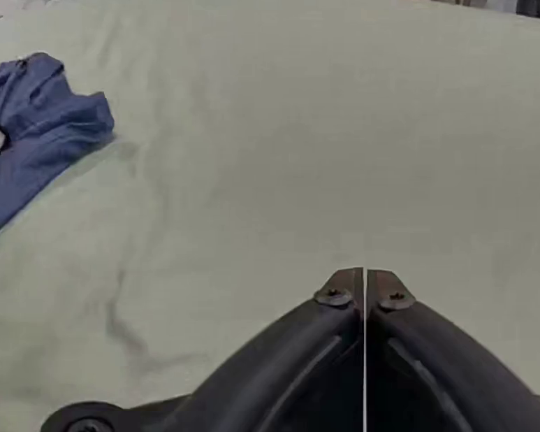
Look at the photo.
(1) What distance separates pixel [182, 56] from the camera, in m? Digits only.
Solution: 0.597
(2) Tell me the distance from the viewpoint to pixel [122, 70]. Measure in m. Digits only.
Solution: 0.571
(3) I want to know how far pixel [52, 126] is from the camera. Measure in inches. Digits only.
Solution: 17.2
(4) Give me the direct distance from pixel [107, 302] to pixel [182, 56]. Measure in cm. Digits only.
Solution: 43.8
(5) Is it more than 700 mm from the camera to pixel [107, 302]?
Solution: No.
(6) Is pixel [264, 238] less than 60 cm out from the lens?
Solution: Yes.
